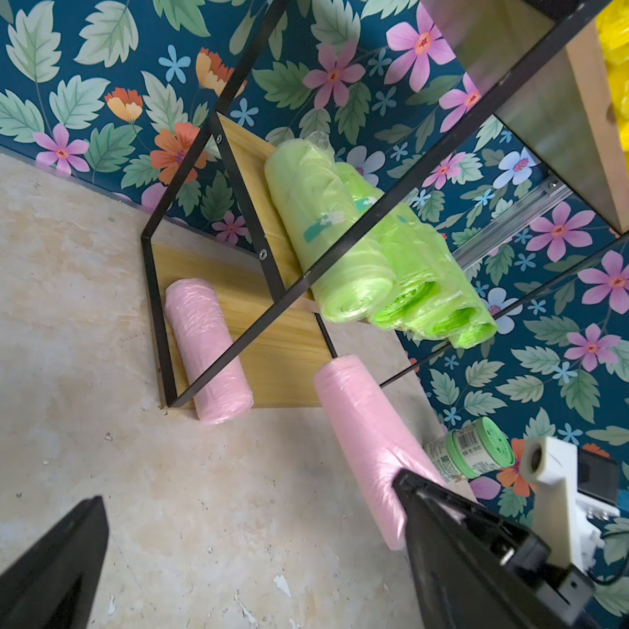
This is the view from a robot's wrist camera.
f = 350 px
The pale pink roll at column 380, row 444 — how far ahead of the fingertips along the approach axis?
about 13.0cm

How much reach is still needed along the approach axis to get level with the light green roll at column 317, row 208?
about 18.6cm

Should the TCP slide left or right to align with the pale pink roll at column 380, row 444?
right

hand lined up w/ the light green roll at column 317, row 208 to within 2cm? Reply YES or NO.
NO

